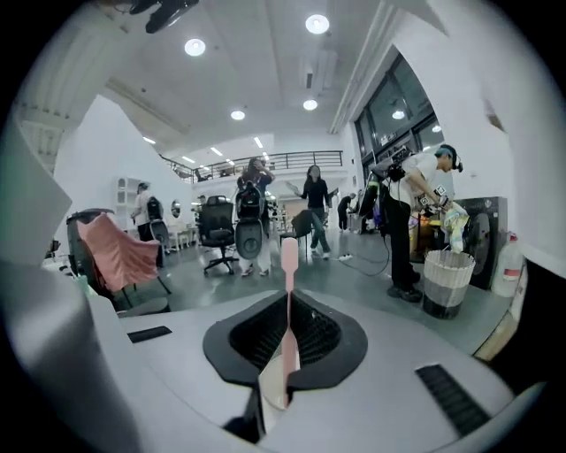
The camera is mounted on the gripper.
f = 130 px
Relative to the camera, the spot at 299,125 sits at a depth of 524.5 cm.
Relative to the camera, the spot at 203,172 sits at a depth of 601.9 cm.
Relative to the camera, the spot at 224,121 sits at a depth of 474.5 cm.
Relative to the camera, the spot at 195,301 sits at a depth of 102.3 cm.
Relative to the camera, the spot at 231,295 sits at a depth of 118.3 cm.
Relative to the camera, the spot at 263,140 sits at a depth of 568.1 cm.
